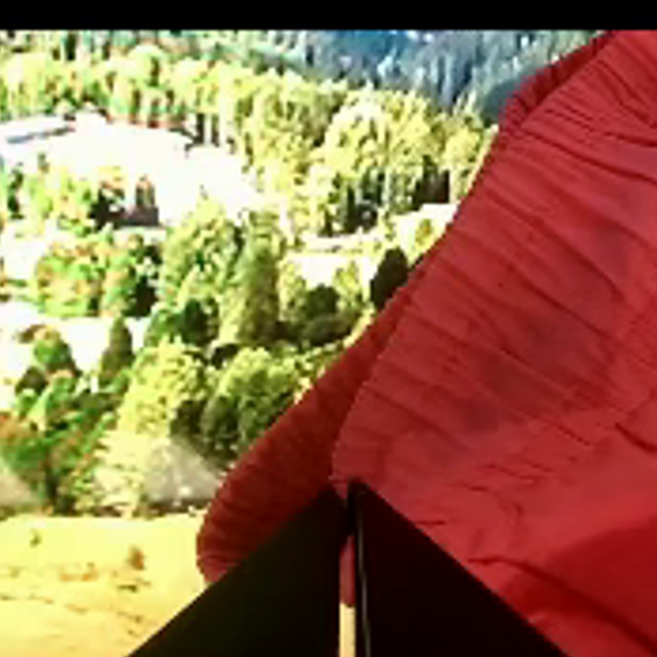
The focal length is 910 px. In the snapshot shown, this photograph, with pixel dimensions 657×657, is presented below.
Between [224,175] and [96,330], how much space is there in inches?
1.90

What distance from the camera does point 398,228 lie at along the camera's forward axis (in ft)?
0.776

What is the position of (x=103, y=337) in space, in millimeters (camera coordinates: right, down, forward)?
(-54, 2, 217)

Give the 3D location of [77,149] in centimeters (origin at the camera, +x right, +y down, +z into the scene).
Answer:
(-5.7, -4.1, 20.7)

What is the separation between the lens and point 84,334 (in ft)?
0.707

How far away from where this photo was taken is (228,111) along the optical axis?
218 millimetres

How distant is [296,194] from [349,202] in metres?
0.014

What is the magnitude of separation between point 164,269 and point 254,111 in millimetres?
44

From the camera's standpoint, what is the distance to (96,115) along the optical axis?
8.15 inches

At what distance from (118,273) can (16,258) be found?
0.023 meters

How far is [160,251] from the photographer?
0.217 metres

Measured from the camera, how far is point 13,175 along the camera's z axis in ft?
0.670

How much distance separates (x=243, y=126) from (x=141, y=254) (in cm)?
3.9

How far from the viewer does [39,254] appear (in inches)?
8.24

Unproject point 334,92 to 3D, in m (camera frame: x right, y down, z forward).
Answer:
(0.001, -0.059, 0.228)

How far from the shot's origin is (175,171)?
215 mm

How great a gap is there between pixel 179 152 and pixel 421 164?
0.208 feet

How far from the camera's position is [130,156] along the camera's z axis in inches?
8.31
